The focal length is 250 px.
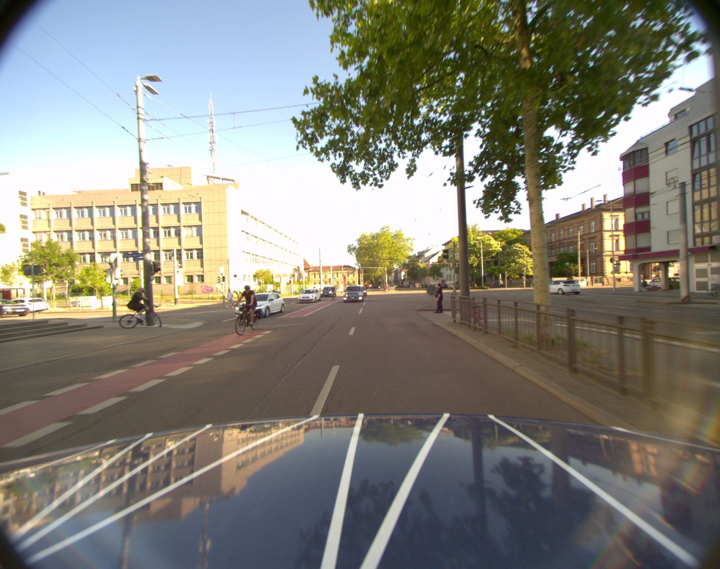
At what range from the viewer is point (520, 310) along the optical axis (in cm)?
1586

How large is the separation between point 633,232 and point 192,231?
66.7m

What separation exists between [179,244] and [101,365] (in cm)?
5432

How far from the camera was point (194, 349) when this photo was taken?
768 centimetres

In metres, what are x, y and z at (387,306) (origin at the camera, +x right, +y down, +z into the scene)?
(2.21, 1.63, 21.09)

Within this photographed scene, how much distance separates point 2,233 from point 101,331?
59.0 ft

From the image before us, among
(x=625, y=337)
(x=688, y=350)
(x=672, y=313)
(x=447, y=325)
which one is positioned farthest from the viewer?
(x=672, y=313)

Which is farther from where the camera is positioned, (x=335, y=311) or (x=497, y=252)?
(x=497, y=252)

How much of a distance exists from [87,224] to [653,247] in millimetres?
88721

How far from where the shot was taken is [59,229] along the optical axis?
168ft

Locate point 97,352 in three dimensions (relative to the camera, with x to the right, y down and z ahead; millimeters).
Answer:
(-8368, 2052, 8020)

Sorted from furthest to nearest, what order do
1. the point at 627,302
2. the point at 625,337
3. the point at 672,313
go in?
the point at 627,302 > the point at 672,313 > the point at 625,337

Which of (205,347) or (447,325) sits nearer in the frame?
(205,347)

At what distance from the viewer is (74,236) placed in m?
54.5

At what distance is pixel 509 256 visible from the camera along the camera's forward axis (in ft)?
183

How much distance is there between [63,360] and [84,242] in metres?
66.0

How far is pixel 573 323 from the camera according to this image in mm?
10802

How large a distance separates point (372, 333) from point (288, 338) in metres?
3.08

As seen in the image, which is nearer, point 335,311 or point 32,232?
point 335,311

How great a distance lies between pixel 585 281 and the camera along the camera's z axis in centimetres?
4990

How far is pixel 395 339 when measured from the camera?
28.0 ft

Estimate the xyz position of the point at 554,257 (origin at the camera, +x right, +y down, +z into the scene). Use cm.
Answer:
(4885, -765, 6416)

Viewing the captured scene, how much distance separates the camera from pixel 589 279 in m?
49.7
